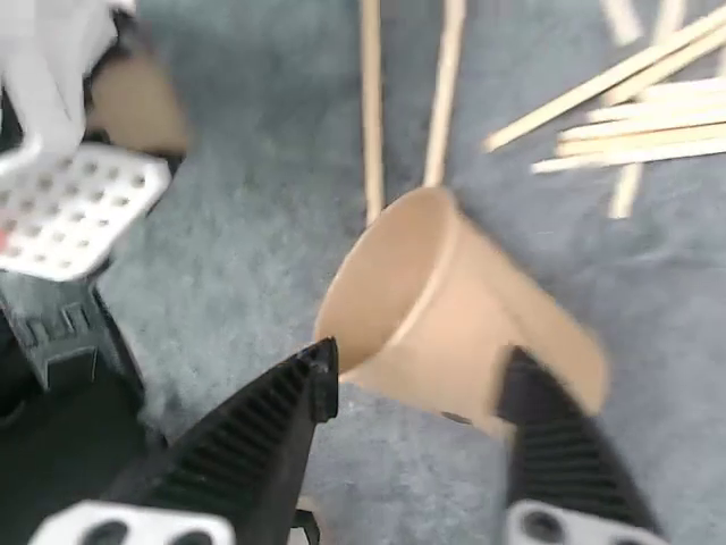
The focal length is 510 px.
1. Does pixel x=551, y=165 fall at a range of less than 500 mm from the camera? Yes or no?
yes
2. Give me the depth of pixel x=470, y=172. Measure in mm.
around 204 mm
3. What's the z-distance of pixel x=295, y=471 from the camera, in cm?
around 10.1 cm
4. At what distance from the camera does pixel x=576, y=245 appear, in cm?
around 21.2 cm
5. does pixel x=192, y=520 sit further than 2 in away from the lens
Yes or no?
yes
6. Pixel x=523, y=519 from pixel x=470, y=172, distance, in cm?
around 15.2 cm
